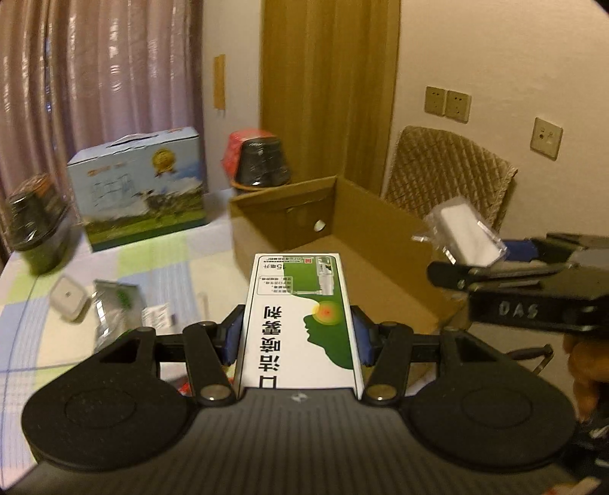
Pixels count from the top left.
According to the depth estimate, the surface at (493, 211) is 0.617 m from the camera.
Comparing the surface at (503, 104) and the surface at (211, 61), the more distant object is the surface at (211, 61).
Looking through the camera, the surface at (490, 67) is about 0.539 m away.
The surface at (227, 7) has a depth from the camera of 0.735 m.
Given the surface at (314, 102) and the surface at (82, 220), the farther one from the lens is the surface at (314, 102).
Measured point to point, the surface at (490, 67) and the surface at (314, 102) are 0.537 m apart.
